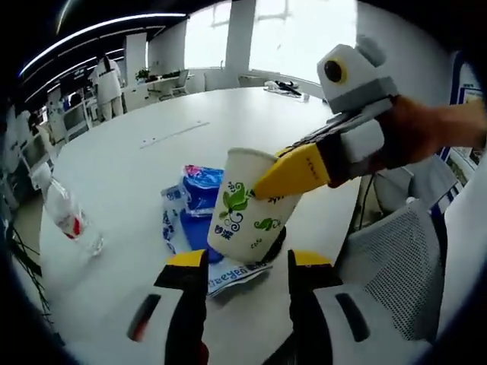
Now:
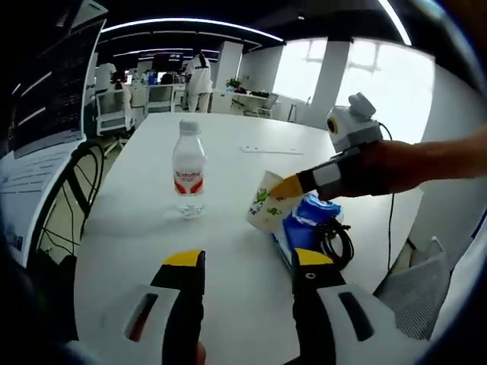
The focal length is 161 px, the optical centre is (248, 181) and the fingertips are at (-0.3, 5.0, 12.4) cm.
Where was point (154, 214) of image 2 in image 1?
[73, 263]
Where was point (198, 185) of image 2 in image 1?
[78, 225]
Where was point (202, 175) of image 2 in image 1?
[73, 214]
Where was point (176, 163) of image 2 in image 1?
[51, 214]
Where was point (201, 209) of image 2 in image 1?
[101, 240]
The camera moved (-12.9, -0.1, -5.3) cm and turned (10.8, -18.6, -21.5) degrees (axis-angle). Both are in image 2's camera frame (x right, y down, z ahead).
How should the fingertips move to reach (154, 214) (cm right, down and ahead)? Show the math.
Match in image 1: (73, 263)
Lens distortion: too large to triangulate
Depth: about 26.8 cm
Right of the camera: about -18.2 cm
Down from the camera: about 6.3 cm
Offset = (right, down, depth) - fingertips = (-18.2, 6.3, 26.8) - (-0.3, 5.0, 12.4) = (-17.9, 1.3, 14.4) cm
Is that point where the fingertips would close? no
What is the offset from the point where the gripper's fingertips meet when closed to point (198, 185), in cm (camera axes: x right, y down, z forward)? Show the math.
Match in image 1: (78, 225)
Lens distortion: too large to triangulate
Depth: about 24.2 cm
Right of the camera: about -7.8 cm
Down from the camera: about 0.7 cm
Offset = (right, down, depth) - fingertips = (-7.8, 0.7, 24.2) - (-0.3, 5.0, 12.4) = (-7.5, -4.3, 11.8) cm
Is that point where the fingertips would close? no
